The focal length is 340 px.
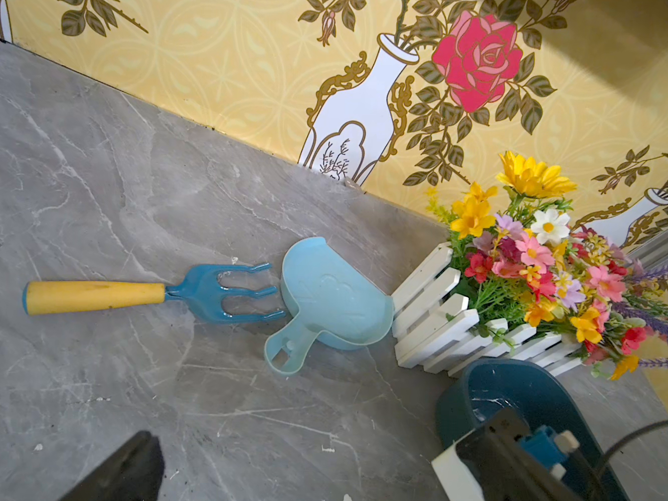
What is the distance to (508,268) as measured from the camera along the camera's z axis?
0.981 feet

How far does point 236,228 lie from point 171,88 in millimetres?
255

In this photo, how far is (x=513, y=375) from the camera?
39.7 cm

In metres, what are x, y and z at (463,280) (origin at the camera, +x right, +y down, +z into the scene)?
(0.130, 0.028, 0.347)

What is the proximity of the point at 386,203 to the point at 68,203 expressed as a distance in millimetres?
461

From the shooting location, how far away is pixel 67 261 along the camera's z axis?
0.974 feet

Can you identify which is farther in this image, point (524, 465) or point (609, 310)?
point (609, 310)

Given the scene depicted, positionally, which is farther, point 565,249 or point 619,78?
point 619,78

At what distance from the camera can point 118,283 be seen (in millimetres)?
285

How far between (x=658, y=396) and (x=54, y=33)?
108.1 cm

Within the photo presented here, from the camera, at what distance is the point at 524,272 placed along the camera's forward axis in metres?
0.277

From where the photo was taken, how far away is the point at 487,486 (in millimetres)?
93

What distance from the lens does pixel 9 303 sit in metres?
0.256

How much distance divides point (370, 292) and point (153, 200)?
11.22 inches

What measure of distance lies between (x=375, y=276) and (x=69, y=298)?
0.345 m

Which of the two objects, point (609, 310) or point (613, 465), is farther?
point (613, 465)

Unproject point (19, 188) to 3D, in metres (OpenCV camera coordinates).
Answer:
(-0.314, -0.058, 0.318)

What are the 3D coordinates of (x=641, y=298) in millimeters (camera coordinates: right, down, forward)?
(309, 46, 355)

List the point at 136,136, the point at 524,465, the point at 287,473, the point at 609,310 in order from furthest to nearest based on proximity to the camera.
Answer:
1. the point at 136,136
2. the point at 609,310
3. the point at 287,473
4. the point at 524,465

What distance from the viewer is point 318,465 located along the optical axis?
0.943 ft

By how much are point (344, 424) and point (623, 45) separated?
582 millimetres

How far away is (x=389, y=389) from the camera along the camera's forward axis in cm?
36.8

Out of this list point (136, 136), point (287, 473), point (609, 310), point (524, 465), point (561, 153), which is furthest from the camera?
point (561, 153)
